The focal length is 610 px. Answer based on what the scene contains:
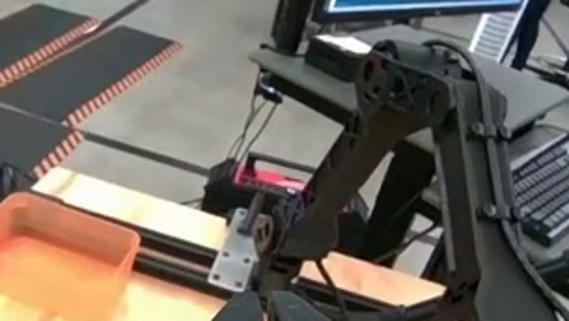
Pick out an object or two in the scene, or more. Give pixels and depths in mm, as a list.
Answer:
- orange bin [55,254]: 749 mm

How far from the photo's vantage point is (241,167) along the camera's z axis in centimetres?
190.4

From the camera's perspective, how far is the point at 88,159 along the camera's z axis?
8.264 feet

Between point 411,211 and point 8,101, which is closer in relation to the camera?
point 411,211

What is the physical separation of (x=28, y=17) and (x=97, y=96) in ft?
3.624

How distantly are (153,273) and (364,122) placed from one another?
371 mm

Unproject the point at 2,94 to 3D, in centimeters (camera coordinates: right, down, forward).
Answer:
(-136.2, -32.5, 281.1)

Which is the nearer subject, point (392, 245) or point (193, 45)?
point (392, 245)

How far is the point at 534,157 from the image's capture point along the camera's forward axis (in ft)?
3.945

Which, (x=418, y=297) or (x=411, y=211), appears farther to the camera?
(x=411, y=211)

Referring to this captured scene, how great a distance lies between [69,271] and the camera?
73.2cm

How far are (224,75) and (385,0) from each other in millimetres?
2615

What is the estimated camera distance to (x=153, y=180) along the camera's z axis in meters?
2.507

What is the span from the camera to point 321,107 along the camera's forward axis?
1127 millimetres

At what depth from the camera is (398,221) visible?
1.103 meters

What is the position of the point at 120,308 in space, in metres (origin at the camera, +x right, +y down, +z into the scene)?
(-0.202, 0.183, 0.715)

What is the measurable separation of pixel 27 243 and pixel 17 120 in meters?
2.107

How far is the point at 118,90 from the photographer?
3169mm
